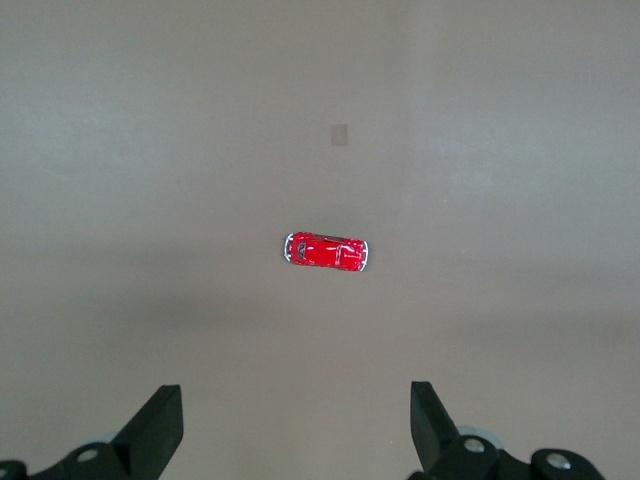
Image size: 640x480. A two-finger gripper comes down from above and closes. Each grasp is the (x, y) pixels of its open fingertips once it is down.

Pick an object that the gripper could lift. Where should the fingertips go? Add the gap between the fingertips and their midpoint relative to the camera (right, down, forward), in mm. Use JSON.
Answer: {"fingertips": [[323, 271], [328, 229]], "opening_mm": 60, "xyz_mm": [4, 9, 550]}

